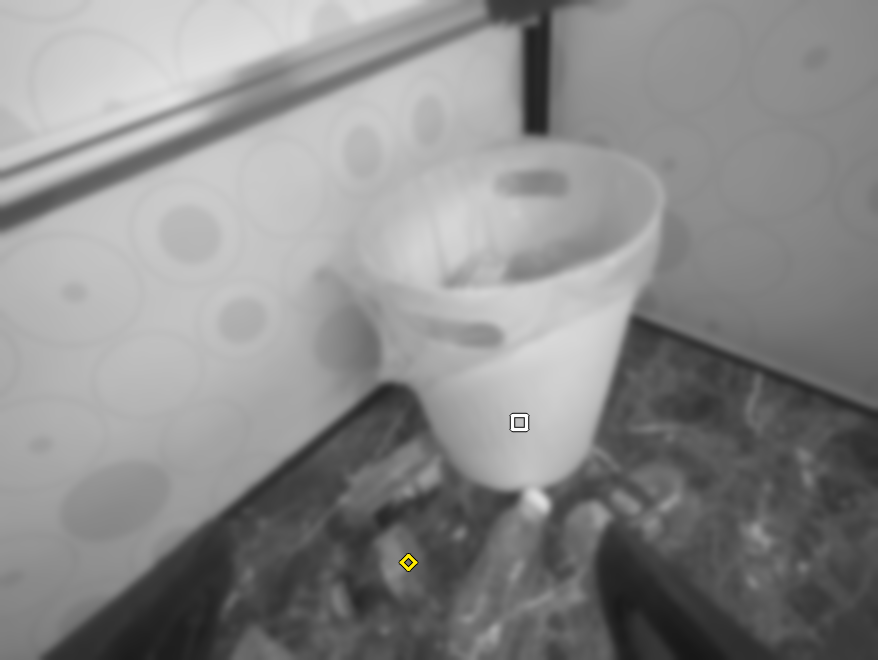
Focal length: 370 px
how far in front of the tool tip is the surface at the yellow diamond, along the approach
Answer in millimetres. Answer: 167
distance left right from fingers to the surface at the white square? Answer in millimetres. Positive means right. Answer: 101
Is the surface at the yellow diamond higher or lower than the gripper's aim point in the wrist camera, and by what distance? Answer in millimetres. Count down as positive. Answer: 266
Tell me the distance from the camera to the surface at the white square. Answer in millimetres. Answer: 344
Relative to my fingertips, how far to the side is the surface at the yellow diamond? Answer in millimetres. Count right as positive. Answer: -3
